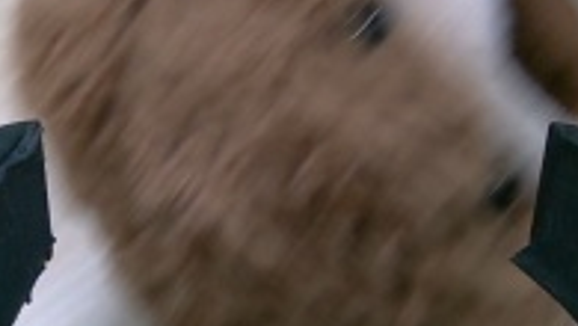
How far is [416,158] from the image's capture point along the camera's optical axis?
11.4cm

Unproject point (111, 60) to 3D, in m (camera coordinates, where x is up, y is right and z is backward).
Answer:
(0.019, -0.034, -0.119)

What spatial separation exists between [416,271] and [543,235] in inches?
1.24

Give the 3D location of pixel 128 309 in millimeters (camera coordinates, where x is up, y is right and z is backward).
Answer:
(-45, -49, -196)

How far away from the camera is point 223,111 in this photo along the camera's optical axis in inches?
4.76

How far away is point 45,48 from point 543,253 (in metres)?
0.09

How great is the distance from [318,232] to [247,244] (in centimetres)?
1.3

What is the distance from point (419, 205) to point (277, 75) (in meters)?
0.04

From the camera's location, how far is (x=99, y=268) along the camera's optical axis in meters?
0.20

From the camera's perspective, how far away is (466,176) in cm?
11.5

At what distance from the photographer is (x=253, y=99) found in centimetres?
12.0

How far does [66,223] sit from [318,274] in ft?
0.40

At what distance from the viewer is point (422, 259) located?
118 mm

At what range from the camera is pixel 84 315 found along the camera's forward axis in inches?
7.60

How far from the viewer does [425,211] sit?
115 millimetres

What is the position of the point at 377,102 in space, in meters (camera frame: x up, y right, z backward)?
(0.011, 0.016, -0.117)

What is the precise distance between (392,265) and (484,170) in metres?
0.02

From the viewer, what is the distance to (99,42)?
11.2 cm
